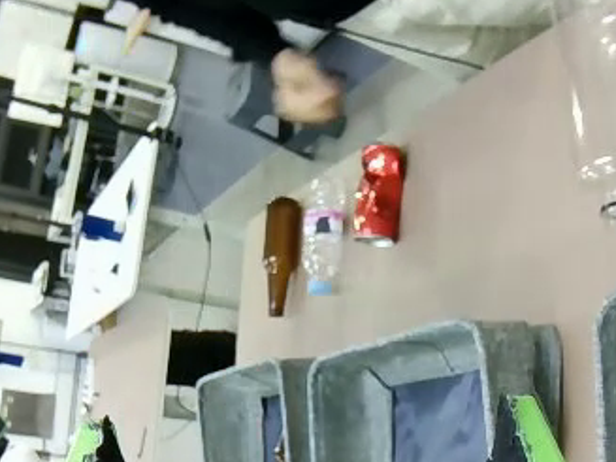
[INFO] the spot at (87, 263) vs the spot at (473, 353) nearer: spot at (473, 353)
[INFO] farther target (the spot at (445, 151), the spot at (70, 40)): spot at (70, 40)
[INFO] the spot at (89, 315)-the spot at (31, 166) closer to camera: spot at (89, 315)
[INFO] viewer distance to the spot at (170, 89) (m): 5.0
